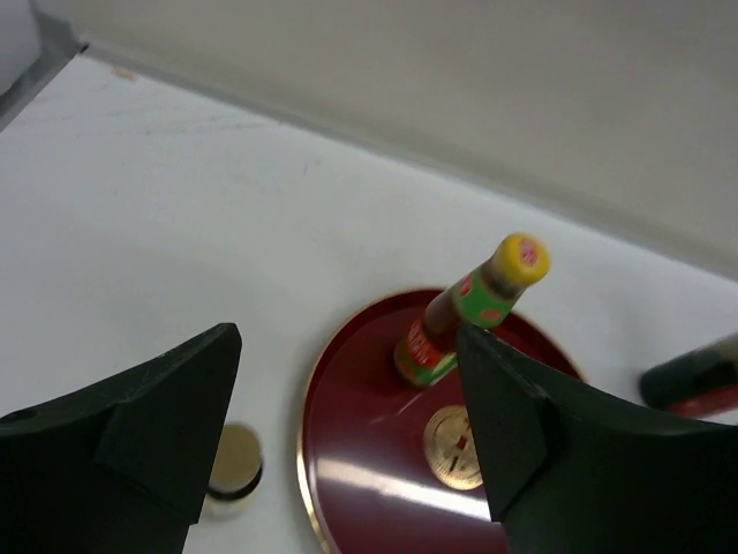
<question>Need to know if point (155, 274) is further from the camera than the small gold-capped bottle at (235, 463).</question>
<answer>yes</answer>
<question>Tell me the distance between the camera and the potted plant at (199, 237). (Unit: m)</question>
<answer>This image doesn't seem to have a potted plant in it.</answer>
